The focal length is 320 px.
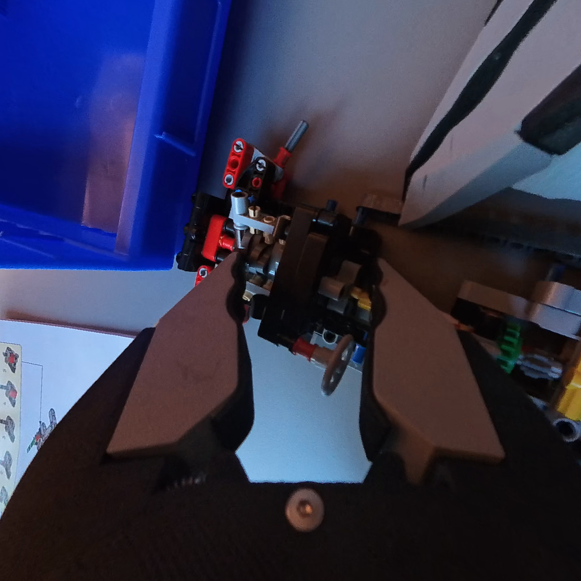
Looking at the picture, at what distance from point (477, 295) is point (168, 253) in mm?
148

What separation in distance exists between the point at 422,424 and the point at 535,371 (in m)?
0.07

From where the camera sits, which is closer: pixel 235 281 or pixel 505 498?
pixel 505 498

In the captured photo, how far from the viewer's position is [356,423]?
15.6 cm

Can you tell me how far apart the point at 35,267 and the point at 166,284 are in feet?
0.29

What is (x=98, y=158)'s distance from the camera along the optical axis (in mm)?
244

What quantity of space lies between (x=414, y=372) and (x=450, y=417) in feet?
0.04

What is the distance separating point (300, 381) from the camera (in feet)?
0.56

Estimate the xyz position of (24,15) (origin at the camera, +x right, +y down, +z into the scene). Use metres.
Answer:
(-0.226, -0.235, 0.286)

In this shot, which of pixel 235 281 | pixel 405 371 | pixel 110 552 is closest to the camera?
pixel 110 552

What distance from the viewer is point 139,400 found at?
0.240 feet

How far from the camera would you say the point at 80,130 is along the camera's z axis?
254mm

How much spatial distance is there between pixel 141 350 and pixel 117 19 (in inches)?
10.56

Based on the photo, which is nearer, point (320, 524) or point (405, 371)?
point (320, 524)

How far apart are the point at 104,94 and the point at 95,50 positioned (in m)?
0.04

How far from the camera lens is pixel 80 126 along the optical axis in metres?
0.25

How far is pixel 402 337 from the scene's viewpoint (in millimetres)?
87

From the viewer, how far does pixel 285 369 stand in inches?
6.86

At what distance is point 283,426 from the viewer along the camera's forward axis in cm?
17.4

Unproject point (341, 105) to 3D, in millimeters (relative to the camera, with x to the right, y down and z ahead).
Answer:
(27, -94, 160)

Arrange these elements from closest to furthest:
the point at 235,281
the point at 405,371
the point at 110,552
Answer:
1. the point at 110,552
2. the point at 405,371
3. the point at 235,281

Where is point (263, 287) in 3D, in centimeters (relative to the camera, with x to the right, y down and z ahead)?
(-1.1, -0.1, 14.6)

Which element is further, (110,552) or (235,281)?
(235,281)
